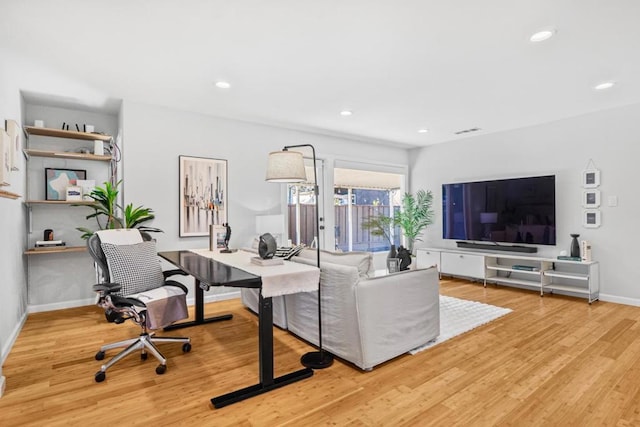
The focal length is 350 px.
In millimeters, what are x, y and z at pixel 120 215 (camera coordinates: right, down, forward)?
(-2477, 25, 4293)

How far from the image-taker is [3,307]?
2.72 m

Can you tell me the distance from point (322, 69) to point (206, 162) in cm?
212

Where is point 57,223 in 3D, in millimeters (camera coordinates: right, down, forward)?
(-3197, 122, 4211)

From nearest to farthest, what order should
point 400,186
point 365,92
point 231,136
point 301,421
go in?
point 301,421
point 365,92
point 231,136
point 400,186

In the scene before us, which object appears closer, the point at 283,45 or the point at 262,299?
the point at 262,299

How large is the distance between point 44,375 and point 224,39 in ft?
9.11

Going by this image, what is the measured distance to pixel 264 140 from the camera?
5.06m

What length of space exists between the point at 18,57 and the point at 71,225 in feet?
6.85

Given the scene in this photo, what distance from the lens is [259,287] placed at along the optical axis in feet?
7.16

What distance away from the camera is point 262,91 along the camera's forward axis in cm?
372

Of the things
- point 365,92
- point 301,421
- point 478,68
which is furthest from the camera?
point 365,92

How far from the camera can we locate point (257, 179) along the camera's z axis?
4961 mm

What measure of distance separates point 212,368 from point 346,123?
12.1 ft

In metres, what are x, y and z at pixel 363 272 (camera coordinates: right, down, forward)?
(0.33, 0.45, 2.64)

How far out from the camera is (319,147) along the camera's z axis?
18.5ft

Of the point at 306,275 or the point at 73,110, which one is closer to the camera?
the point at 306,275

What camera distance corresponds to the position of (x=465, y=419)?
1.93 meters

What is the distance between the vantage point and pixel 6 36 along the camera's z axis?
101 inches

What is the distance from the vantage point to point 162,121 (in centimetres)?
422

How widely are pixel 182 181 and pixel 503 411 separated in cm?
394

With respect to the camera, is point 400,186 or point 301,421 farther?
point 400,186

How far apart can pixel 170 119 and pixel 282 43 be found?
88.0 inches
